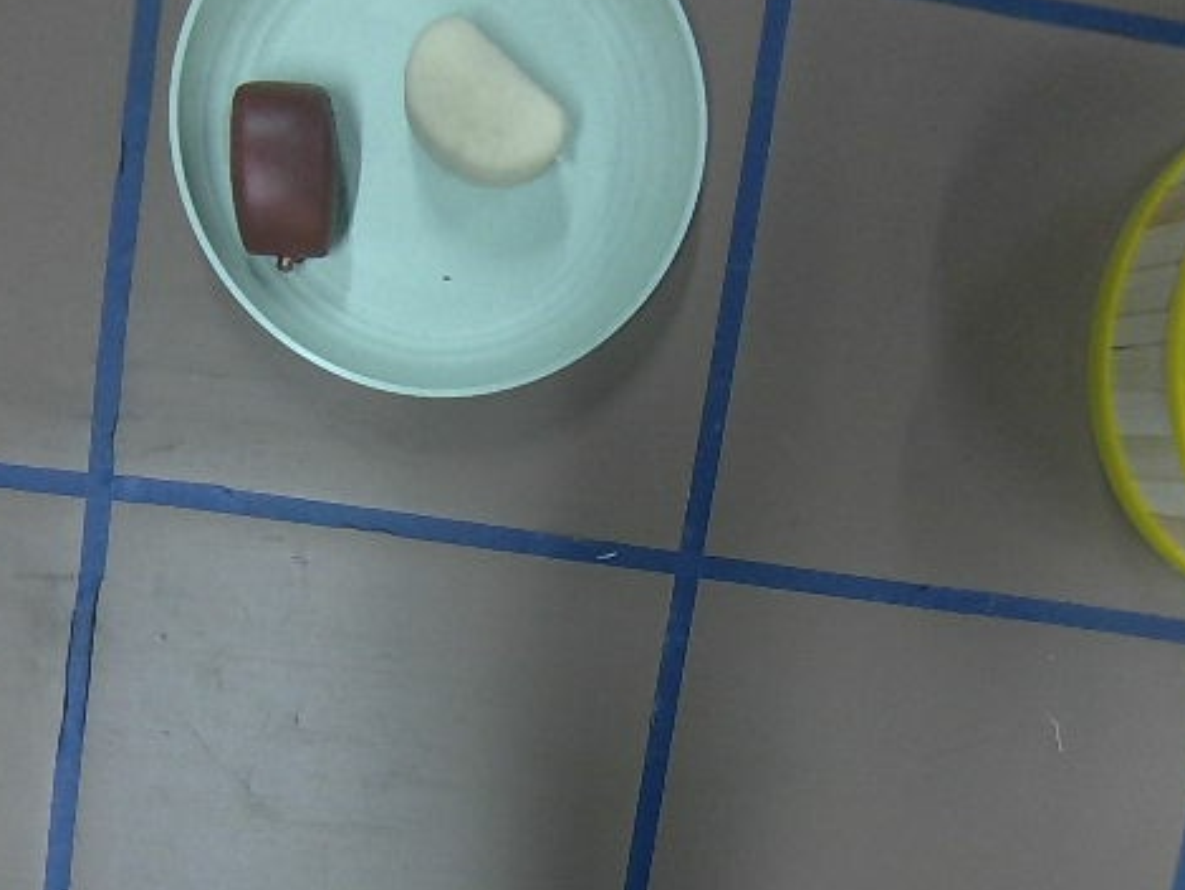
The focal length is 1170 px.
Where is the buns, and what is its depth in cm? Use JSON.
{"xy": [486, 102], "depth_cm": 43.7}
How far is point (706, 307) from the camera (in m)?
0.472
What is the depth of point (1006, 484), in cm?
48.7
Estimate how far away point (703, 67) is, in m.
0.461
